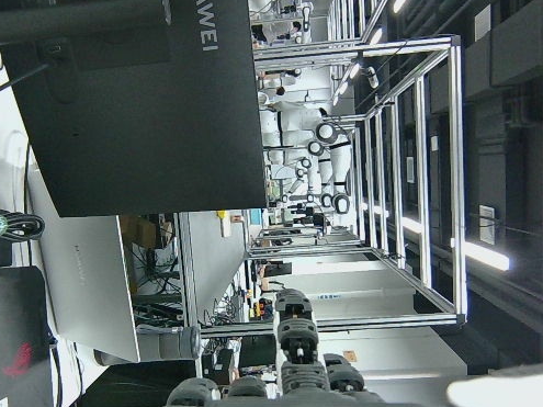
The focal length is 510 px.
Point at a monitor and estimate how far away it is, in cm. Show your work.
Position in the image: (148, 98)
Edges: (24, 118), (256, 93)
Size in pixels = √((256 − 24)² + (118 − 93)²) = 233 px
True size ≈ 32.0 cm
Distance from the camera = focal length × true size ÷ size in pixels = 510 × 32.0 ÷ 233 = 70.0 cm
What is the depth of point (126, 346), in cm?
87.6
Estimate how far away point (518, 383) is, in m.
0.09
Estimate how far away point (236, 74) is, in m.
0.61
